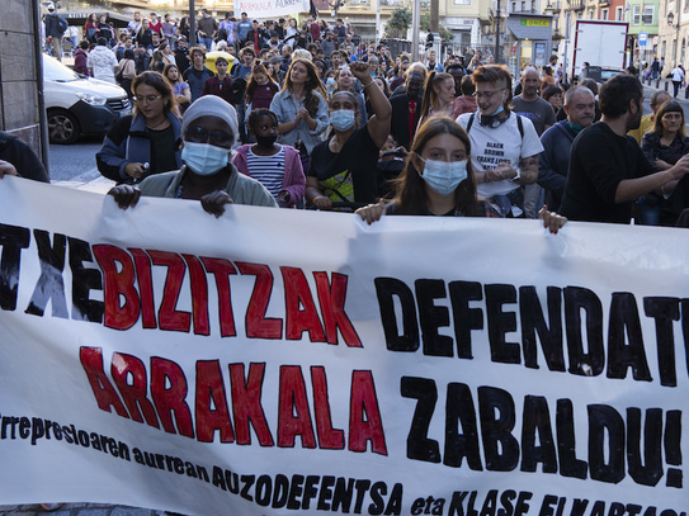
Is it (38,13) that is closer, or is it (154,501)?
(154,501)

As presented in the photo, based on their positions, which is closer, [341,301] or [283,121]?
[341,301]

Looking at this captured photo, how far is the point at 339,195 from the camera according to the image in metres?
5.99

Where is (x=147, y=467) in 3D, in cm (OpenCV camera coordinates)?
(-71, 76, 344)

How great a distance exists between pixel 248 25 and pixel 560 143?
83.8 feet

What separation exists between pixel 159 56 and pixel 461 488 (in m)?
16.1

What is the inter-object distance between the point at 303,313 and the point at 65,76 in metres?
14.9

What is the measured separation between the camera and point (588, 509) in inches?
121

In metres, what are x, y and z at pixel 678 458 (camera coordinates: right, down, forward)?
(1.10, 0.66, 3.06)

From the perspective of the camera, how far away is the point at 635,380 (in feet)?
10.2

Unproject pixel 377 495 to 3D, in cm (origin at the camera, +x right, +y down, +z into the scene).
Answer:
(11, 81, 323)

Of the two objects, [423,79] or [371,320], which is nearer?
[371,320]

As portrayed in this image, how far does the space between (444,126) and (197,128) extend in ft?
3.23

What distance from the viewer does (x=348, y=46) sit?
38.0m

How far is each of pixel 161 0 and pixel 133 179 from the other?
2966 inches

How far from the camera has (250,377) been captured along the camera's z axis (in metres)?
3.34

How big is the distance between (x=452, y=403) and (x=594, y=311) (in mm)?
578

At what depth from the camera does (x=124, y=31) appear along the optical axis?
3132 cm

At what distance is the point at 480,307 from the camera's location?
324 centimetres

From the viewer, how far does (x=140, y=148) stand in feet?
17.9

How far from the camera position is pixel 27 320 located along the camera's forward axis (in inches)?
138
